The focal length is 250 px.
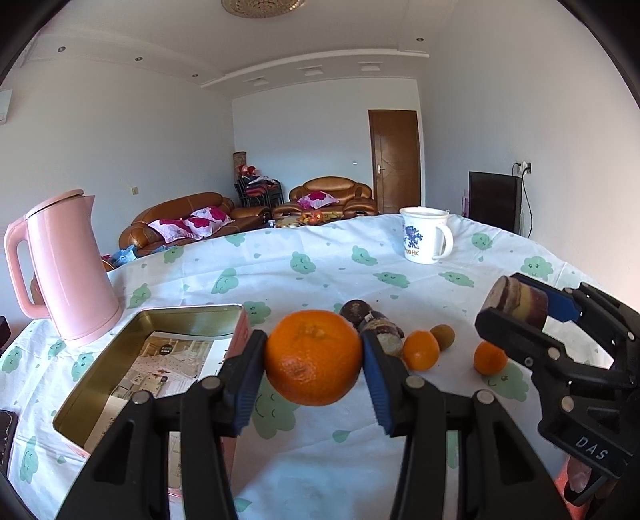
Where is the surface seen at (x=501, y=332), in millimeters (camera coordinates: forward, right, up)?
(93, 94, -29)

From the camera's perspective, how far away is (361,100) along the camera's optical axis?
349.9 centimetres

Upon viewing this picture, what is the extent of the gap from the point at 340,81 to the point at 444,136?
7.245 feet

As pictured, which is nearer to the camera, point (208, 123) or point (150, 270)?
point (150, 270)

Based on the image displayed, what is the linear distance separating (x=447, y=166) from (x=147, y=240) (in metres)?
3.723

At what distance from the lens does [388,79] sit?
3224 mm

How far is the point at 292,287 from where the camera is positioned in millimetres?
381

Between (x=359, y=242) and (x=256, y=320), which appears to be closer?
(x=256, y=320)

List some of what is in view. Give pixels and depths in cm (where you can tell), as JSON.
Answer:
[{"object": "pink kettle", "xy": [64, 268]}, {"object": "white mug", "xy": [425, 240], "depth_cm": 41.3}, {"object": "kiwi", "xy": [443, 336], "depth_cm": 21.6}, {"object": "open pink tin box", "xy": [120, 340], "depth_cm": 19.9}, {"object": "table", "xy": [320, 260], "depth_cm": 47.2}]

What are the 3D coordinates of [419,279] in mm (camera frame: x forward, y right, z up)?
(372, 173, -9)

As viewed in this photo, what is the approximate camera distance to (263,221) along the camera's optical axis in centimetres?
343.7

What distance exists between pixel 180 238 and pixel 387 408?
2489 millimetres

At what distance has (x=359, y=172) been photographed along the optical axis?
13.224ft

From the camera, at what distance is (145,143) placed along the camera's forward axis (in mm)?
2197

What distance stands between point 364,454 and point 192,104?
4.378 metres

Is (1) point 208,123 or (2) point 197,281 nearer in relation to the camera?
(2) point 197,281

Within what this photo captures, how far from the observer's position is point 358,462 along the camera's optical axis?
0.127m

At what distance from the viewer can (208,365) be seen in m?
0.226
